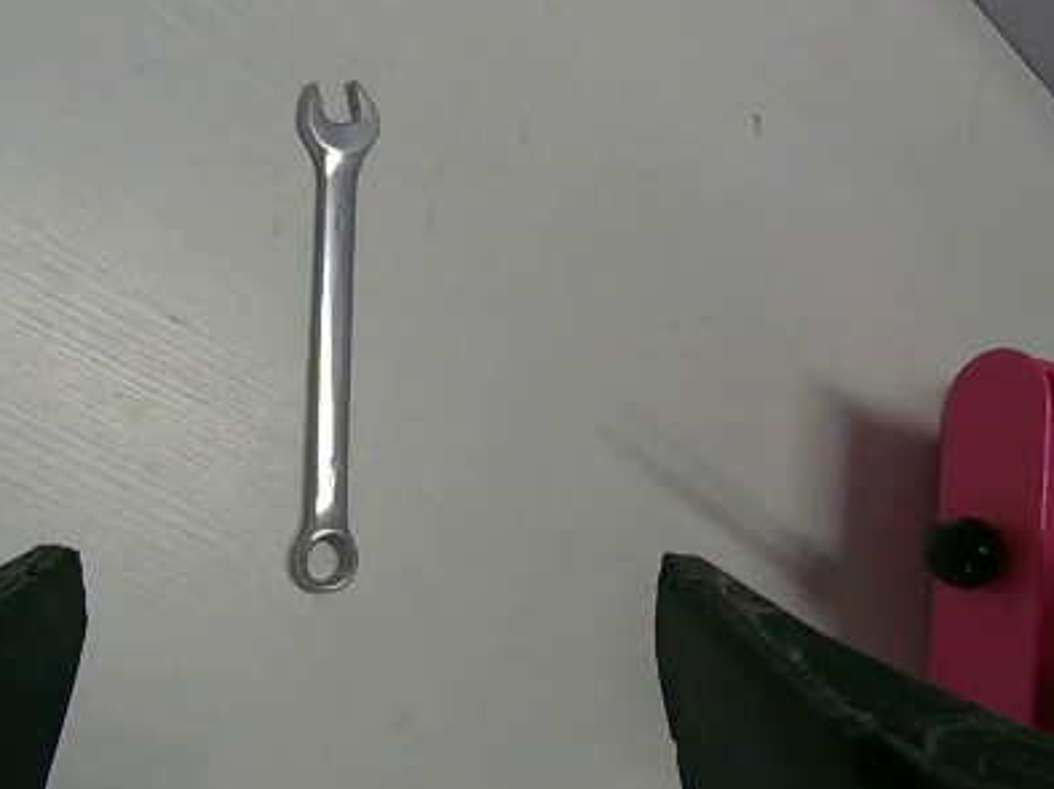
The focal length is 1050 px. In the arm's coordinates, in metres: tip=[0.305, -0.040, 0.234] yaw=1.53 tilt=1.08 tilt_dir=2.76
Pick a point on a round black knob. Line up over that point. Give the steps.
Round black knob: pixel (967, 549)
Where the gripper would land: (32, 560)
Offset right in the image ≈ 0.351 m
Offset up in the image ≈ 0.003 m
Image right, in the arm's axes = (cos(yaw), sin(yaw)) = (cos(1.53), sin(1.53)) = (0.041, 0.999)
Image up, in the arm's axes = (-sin(yaw), cos(yaw)) = (-0.999, 0.041)
Move = offset right × image right + offset up × image up = 0.351 × (0.041, 0.999) + 0.003 × (-0.999, 0.041) = (0.011, 0.351) m
New position = tip + move = (0.305, -0.040) + (0.011, 0.351) = (0.316, 0.311) m
Distance to move = √(0.011² + 0.351²) = 0.351 m
Already lined up (within 0.02 m)? 0.351 ≥ 0.02, so no
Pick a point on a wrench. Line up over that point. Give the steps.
Wrench: pixel (335, 148)
Where the gripper would land: (32, 560)
Offset right in the image ≈ 0.101 m
Offset up in the image ≈ 0.152 m
Image right, in the arm's axes = (cos(yaw), sin(yaw)) = (cos(1.53), sin(1.53)) = (0.041, 0.999)
Image up, in the arm's axes = (-sin(yaw), cos(yaw)) = (-0.999, 0.041)
Move = offset right × image right + offset up × image up = 0.101 × (0.041, 0.999) + 0.152 × (-0.999, 0.041) = (-0.148, 0.107) m
New position = tip + move = (0.305, -0.040) + (-0.148, 0.107) = (0.157, 0.067) m
Distance to move = √((-0.148)² + 0.107²) = 0.183 m
Already lined up (within 0.02 m)? 0.183 ≥ 0.02, so no
